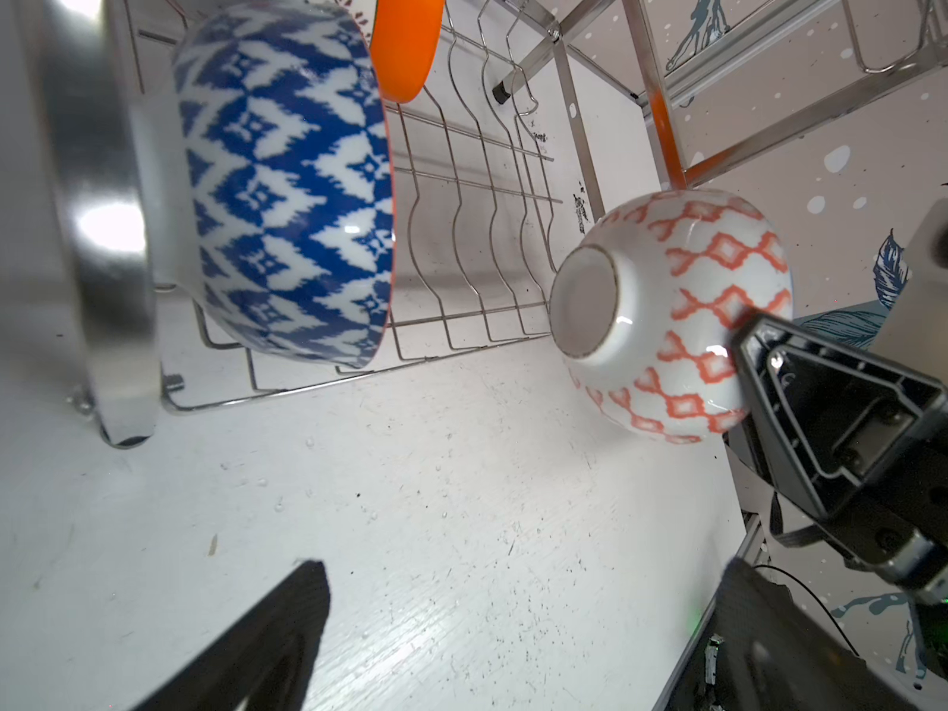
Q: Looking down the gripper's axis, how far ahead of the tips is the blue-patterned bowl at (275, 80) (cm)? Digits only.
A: 5.4
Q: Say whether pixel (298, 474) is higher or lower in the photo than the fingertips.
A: higher
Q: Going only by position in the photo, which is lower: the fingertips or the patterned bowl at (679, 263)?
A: the fingertips
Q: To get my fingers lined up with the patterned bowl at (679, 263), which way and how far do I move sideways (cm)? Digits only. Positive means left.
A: -6.2
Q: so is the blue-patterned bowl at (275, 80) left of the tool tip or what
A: yes
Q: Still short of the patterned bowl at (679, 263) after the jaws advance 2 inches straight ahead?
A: yes
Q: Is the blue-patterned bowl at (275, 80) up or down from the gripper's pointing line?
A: up
